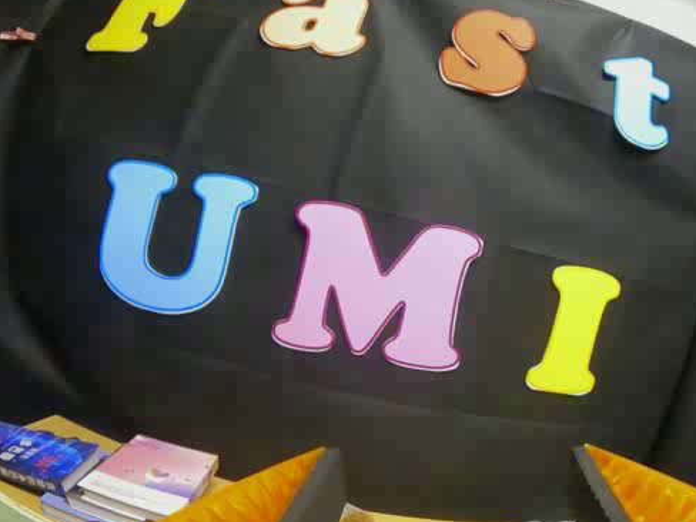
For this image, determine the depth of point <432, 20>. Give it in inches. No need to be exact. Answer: 35 in.
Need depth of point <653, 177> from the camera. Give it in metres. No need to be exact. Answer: 0.86 m.
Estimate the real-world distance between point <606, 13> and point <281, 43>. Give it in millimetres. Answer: 797 mm.
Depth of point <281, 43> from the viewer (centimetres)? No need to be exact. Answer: 90 cm.
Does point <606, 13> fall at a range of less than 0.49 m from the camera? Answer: Nope.
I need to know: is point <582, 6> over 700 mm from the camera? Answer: Yep.
